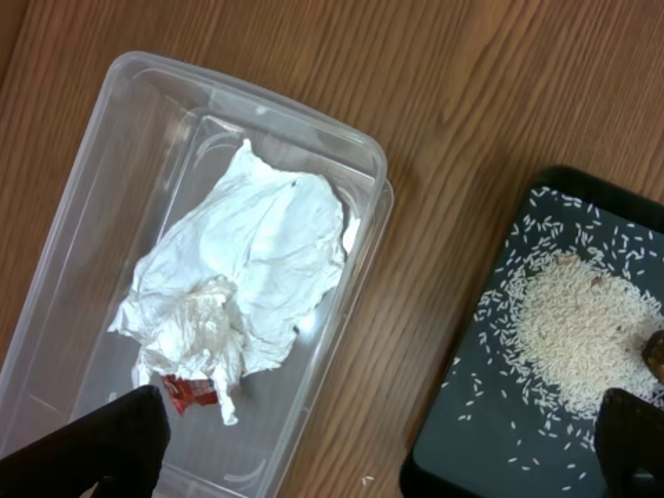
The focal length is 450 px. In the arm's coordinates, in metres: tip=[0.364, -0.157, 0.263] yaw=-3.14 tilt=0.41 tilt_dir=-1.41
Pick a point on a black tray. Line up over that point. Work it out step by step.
Black tray: pixel (458, 465)
Where the gripper would land: (403, 282)
Offset right in the image ~ 0.047 m
Offset up in the image ~ -0.148 m
Image right, in the arm's axes = (cos(yaw), sin(yaw)) = (cos(-3.14), sin(-3.14)) = (-1.000, -0.002)
Image up, in the arm's axes = (-sin(yaw), cos(yaw)) = (0.002, -1.000)
Move = offset right * image right + offset up * image up = 0.047 * (-1.000, -0.002) + (-0.148) * (0.002, -1.000) = (-0.047, 0.148) m
Target = tip + move = (0.364, -0.157) + (-0.047, 0.148) = (0.317, -0.009) m
Distance to move = sqrt((-0.047)**2 + 0.148**2) = 0.155 m
Lined up before moving (within 0.02 m)? 0.155 >= 0.02, so no
